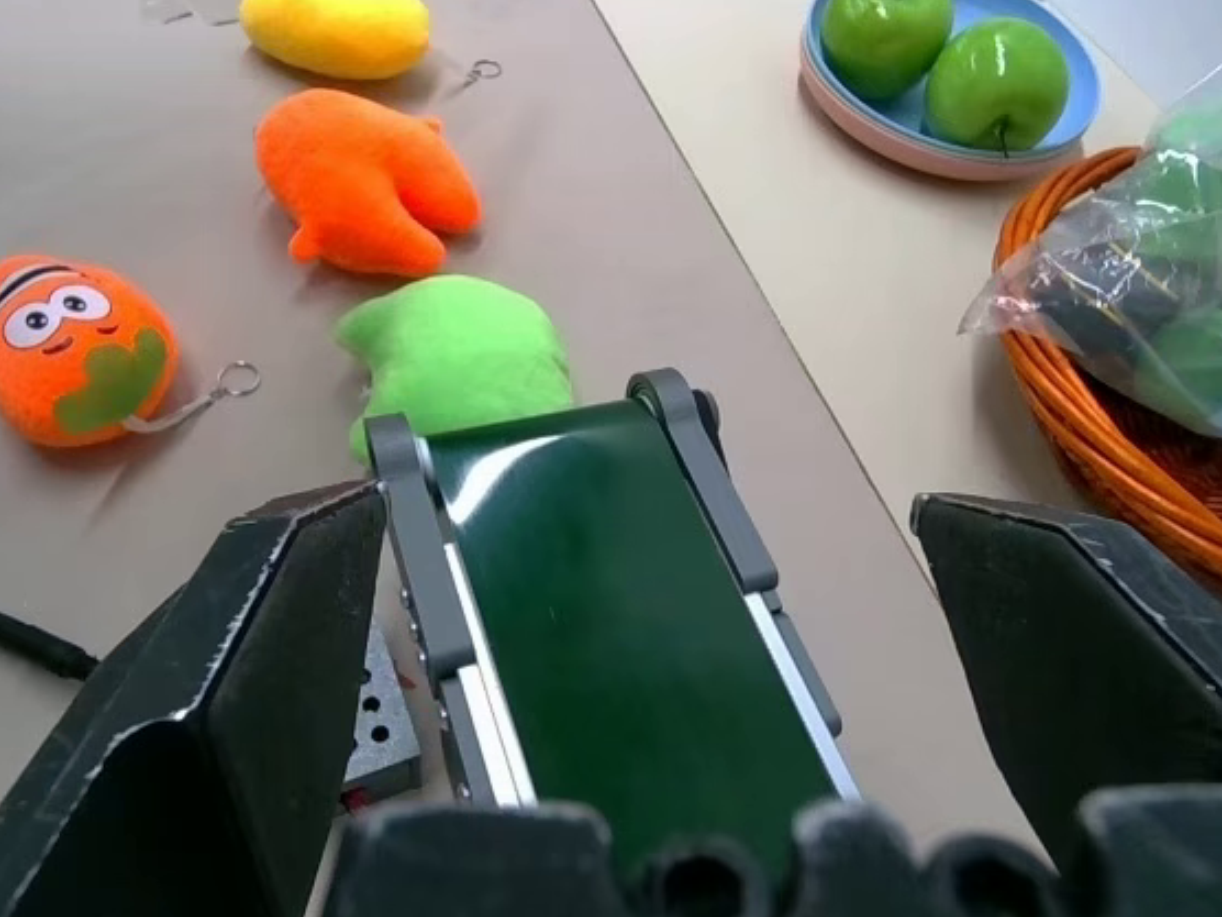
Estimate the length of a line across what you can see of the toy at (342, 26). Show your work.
Real size ≈ 10.1 cm
Endpoints: (240, 0), (428, 48)
Size in pixels = √((428 - 240)² + (48 - 0)²) = 194 px
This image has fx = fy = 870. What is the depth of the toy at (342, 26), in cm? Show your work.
Depth = focal length · real size / size in pixels = 870 · 10.1 / 194 = 45.3 cm
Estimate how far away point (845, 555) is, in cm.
35.3
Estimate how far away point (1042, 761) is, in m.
0.08
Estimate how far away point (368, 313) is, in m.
0.34
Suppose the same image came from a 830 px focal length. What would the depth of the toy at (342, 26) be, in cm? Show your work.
Depth = focal length · real size / size in pixels = 830 · 10.1 / 194 = 43.2 cm
